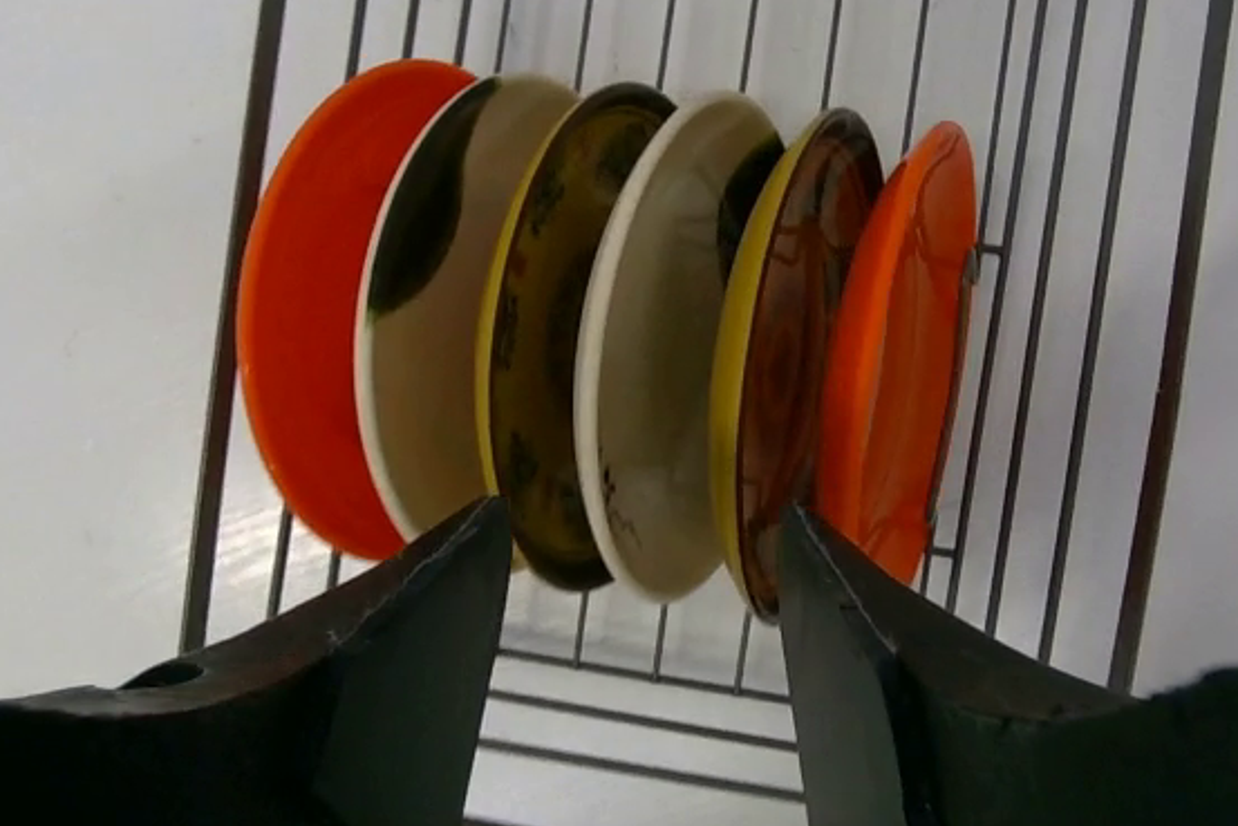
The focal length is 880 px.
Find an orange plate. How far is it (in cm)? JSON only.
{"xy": [303, 265], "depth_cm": 21.2}
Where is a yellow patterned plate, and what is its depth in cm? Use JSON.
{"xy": [531, 310], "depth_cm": 20.9}
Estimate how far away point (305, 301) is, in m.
0.213
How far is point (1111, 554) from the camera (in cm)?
32.8
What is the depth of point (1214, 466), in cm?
32.5
